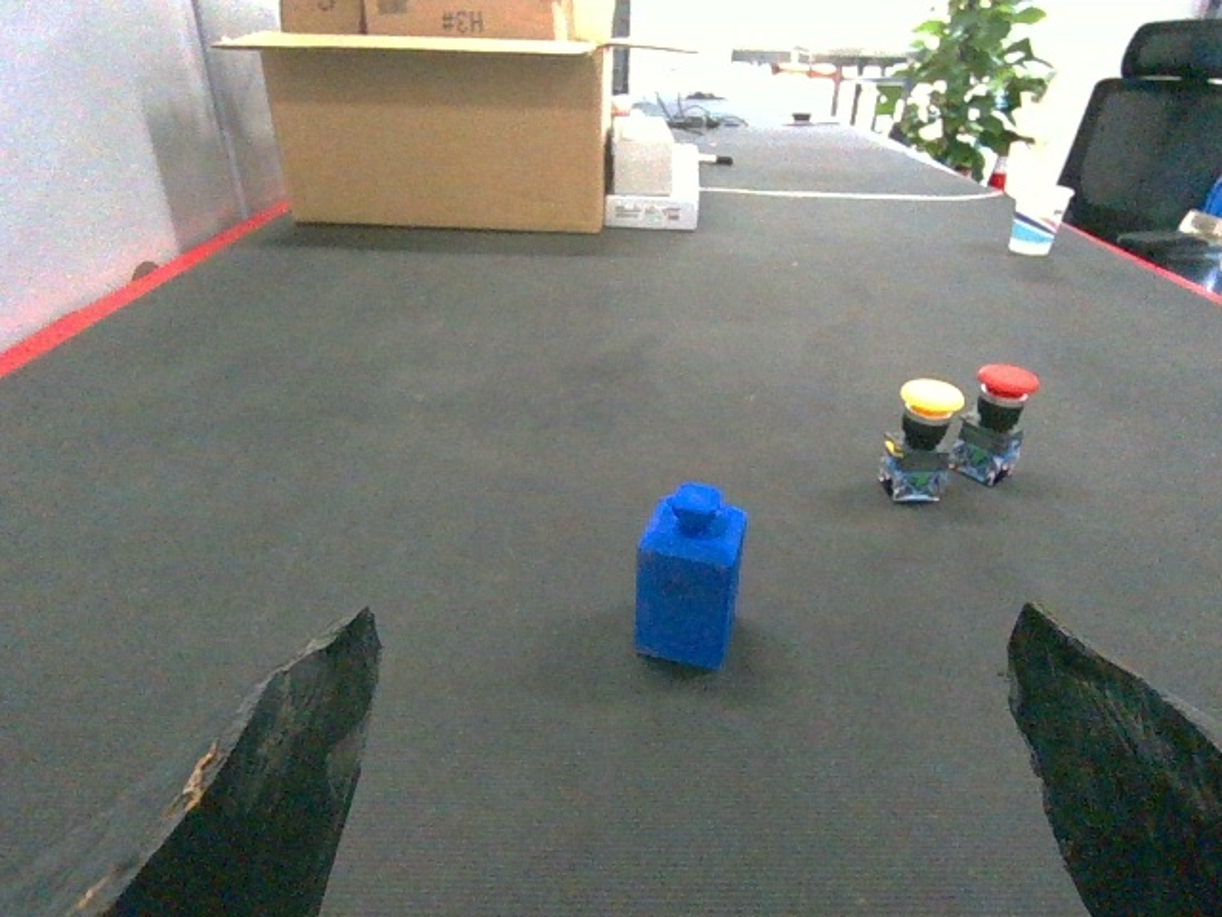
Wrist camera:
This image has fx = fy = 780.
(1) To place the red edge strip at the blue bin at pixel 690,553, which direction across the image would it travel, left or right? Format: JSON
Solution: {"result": "right"}
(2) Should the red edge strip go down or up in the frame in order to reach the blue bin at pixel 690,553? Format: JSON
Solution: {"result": "down"}
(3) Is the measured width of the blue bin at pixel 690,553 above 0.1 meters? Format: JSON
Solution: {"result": false}
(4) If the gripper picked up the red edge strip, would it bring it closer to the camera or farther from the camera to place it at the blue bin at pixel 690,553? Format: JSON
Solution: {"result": "closer"}
